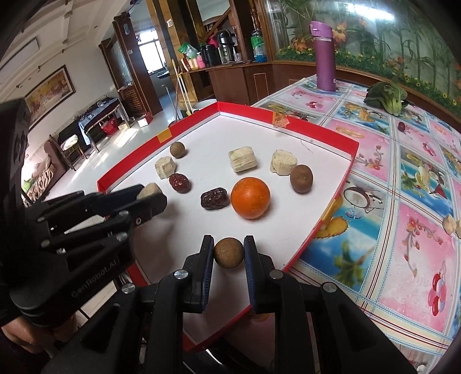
Input: Moving sideways at a steady speed, the purple flask would exit the picture quickest by heading which way, right or left? Answer in JSON.
Output: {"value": "right"}
Input: If you scanned the image starting at its left edge, which would you reach last, the purple flask or the orange at (250,195)? Answer in JSON.
Output: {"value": "the purple flask"}
Input: If a robot cleared objects in order of distance from the camera, farthest first, would the purple flask be cleared before the orange at (250,195)? Answer in JSON.
Output: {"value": "yes"}
Input: If the photo were a map with north at the top, would the orange at (250,195) be south of the purple flask? Answer in JSON.
Output: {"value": "yes"}
Input: Leaving out the nearer of the orange at (250,195) and the purple flask to the camera, is the orange at (250,195) the one left? Answer in JSON.
Output: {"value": "no"}
